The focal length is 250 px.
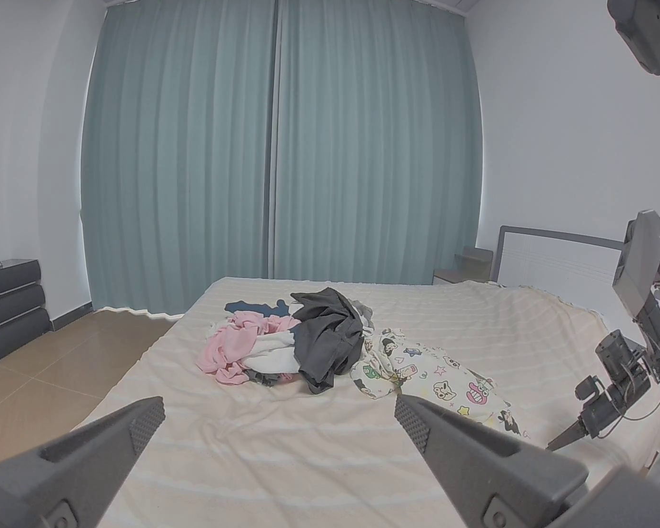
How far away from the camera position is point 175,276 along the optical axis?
5.319 feet

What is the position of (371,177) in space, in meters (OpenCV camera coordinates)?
(0.313, -0.621, 1.768)

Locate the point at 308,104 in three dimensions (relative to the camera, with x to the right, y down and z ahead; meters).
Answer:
(-0.111, -1.130, 1.587)

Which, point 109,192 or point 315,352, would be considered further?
point 109,192

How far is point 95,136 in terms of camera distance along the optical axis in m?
1.261

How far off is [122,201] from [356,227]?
1.799m

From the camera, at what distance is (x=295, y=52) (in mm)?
1496

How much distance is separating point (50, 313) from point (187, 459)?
6.330ft

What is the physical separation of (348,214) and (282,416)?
1528mm

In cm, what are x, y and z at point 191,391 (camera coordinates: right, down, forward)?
(-28.6, 27.6, 43.0)

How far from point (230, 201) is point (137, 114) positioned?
1.044 metres

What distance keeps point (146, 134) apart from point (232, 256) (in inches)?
45.47

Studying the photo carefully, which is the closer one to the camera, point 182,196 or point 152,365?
point 152,365

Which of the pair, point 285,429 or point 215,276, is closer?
point 285,429

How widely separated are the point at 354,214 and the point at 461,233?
3.278 feet

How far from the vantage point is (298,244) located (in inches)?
68.93

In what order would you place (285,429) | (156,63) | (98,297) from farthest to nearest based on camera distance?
(98,297)
(156,63)
(285,429)

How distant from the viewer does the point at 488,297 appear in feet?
4.277

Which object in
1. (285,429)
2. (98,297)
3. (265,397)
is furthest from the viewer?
(98,297)

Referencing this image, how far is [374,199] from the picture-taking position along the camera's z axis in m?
1.801

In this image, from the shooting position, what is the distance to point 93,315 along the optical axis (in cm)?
143.0

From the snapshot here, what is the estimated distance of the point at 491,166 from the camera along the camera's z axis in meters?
1.844

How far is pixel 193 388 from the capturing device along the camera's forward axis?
1.440 feet
